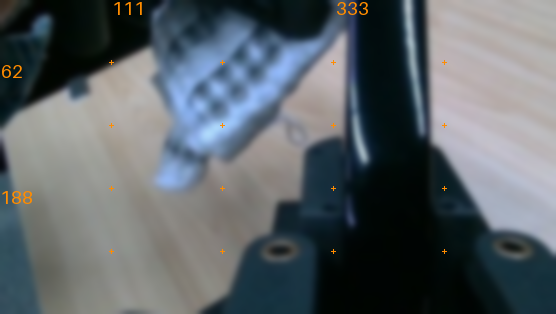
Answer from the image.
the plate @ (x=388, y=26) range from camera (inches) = 3.2
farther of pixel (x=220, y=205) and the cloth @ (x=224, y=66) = pixel (x=220, y=205)
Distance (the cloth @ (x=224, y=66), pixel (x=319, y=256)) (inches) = 4.9
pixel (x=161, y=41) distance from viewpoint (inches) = 8.0
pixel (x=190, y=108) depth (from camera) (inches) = 7.3
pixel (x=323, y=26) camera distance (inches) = 6.7
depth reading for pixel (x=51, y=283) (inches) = 13.6
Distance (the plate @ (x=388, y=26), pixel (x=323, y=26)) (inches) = 3.7
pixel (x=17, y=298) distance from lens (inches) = 48.5
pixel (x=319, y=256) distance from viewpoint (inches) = 2.8
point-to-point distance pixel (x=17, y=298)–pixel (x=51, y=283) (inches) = 41.2
